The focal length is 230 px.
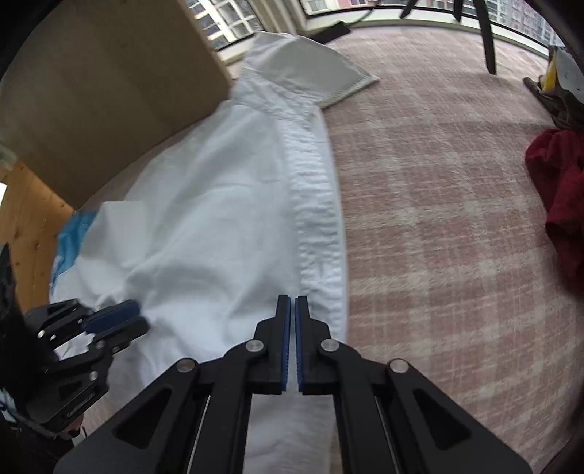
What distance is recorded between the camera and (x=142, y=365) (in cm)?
13.1

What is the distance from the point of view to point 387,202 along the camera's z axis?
13.4 centimetres

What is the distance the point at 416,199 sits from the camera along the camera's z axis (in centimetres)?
12.8

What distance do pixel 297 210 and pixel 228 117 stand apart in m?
0.11

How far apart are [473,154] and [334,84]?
13.6 centimetres

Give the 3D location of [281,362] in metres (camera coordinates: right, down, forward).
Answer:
(-0.004, 0.042, 0.073)

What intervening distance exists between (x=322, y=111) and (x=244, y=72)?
0.294 feet

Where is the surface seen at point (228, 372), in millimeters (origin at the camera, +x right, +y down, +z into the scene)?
(-21, 41, 62)

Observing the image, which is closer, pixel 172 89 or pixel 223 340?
pixel 223 340

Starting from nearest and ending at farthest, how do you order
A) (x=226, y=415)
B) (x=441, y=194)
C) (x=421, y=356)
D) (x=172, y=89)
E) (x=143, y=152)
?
(x=226, y=415) < (x=421, y=356) < (x=441, y=194) < (x=172, y=89) < (x=143, y=152)

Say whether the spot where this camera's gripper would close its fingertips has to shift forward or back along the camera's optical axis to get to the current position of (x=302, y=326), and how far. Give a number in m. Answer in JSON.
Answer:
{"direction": "back", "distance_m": 0.038}

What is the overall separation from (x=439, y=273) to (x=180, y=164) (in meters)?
0.23

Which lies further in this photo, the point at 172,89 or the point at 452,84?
the point at 172,89

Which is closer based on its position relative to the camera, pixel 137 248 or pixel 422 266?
pixel 422 266

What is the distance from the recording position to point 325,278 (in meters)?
0.12

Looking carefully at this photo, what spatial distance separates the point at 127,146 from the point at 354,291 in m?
0.33

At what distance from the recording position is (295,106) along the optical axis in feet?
0.54

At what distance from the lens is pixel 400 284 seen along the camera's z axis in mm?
118

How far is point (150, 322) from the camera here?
0.15m

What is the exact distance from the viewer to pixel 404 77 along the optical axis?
15.8 cm

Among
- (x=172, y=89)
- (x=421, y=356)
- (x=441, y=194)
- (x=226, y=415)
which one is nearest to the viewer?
(x=226, y=415)

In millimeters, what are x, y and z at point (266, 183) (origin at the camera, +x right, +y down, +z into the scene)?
(-17, -39, 141)

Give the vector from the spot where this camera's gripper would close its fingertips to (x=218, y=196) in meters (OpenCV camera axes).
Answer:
(-0.054, -0.071, 0.023)

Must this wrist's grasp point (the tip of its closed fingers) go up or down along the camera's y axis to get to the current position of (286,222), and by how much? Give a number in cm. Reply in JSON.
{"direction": "up", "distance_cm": 4.9}

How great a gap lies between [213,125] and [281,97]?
0.07 meters

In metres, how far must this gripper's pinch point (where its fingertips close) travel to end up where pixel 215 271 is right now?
0.05

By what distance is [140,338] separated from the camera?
142 mm
